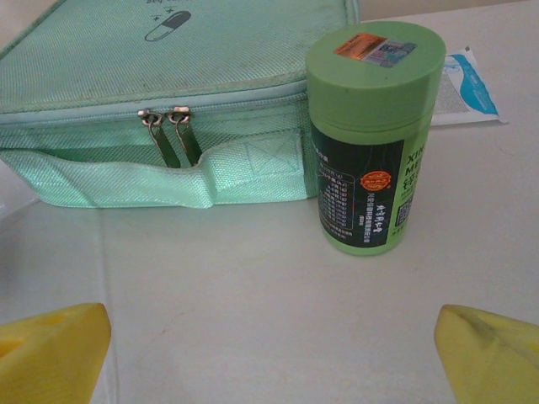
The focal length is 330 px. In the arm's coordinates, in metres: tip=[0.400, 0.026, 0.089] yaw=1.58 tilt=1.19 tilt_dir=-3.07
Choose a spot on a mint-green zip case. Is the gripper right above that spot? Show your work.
Mint-green zip case: at (161, 93)
Spot straight below the gripper: (296, 382)
Offset right in the picture ≈ -0.053 m
Offset up in the picture ≈ 0.106 m
Picture right, in the arm's axes = (cos(yaw), sin(yaw)) = (cos(1.58), sin(1.58)) = (-0.009, 1.000)
Picture up, in the arm's axes = (-sin(yaw), cos(yaw)) = (-1.000, -0.009)
Move = offset right × picture right + offset up × picture up = -0.053 × (-0.009, 1.000) + 0.106 × (-1.000, -0.009) = (-0.106, -0.054) m
New position = tip + move = (0.400, 0.026) + (-0.106, -0.054) = (0.294, -0.028) m
Distance to move = √((-0.106)² + (-0.054)²) = 0.119 m
Lined up (within 0.02 m)? 0.119 ≥ 0.02, so no
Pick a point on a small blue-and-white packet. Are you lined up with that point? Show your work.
Small blue-and-white packet: at (467, 84)
Spot straight below the gripper: (296, 382)
Offset right in the picture ≈ 0.146 m
Offset up in the picture ≈ 0.207 m
Picture right, in the arm's axes = (cos(yaw), sin(yaw)) = (cos(1.58), sin(1.58)) = (-0.009, 1.000)
Picture up, in the arm's axes = (-sin(yaw), cos(yaw)) = (-1.000, -0.009)
Move = offset right × picture right + offset up × picture up = 0.146 × (-0.009, 1.000) + 0.207 × (-1.000, -0.009) = (-0.208, 0.144) m
New position = tip + move = (0.400, 0.026) + (-0.208, 0.144) = (0.192, 0.170) m
Distance to move = √((-0.208)² + 0.144²) = 0.253 m
Lined up (within 0.02 m)? 0.253 ≥ 0.02, so no
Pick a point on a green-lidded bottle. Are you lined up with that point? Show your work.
Green-lidded bottle: at (375, 135)
Spot straight below the gripper: (296, 382)
Offset right in the picture ≈ 0.039 m
Offset up in the picture ≈ 0.061 m
Picture right, in the arm's axes = (cos(yaw), sin(yaw)) = (cos(1.58), sin(1.58)) = (-0.009, 1.000)
Picture up, in the arm's axes = (-sin(yaw), cos(yaw)) = (-1.000, -0.009)
Move = offset right × picture right + offset up × picture up = 0.039 × (-0.009, 1.000) + 0.061 × (-1.000, -0.009) = (-0.061, 0.038) m
New position = tip + move = (0.400, 0.026) + (-0.061, 0.038) = (0.339, 0.064) m
Distance to move = √((-0.061)² + 0.038²) = 0.072 m
Lined up (within 0.02 m)? 0.072 ≥ 0.02, so no
